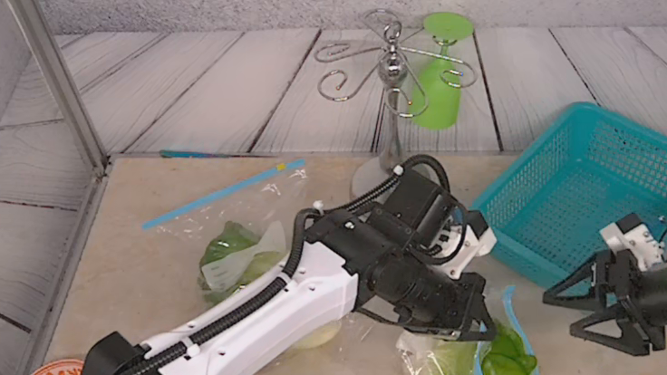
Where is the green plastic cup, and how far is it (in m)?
(439, 93), 1.093 m
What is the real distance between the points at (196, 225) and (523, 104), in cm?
59.0
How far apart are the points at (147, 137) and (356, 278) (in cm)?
81.0
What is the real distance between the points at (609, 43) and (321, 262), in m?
0.744
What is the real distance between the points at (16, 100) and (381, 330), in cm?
64.0
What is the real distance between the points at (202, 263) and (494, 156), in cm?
56.7
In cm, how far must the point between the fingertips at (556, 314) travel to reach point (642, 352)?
9.6
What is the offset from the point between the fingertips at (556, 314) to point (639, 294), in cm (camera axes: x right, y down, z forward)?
6.2, -3.3, -8.0
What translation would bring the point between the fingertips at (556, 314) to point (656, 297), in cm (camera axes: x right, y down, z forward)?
7.6, -3.1, -8.9
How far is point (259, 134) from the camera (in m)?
1.244
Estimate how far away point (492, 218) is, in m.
1.075
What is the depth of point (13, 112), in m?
1.007
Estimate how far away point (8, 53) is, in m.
1.007
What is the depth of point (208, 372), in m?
0.483
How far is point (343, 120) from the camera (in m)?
1.221
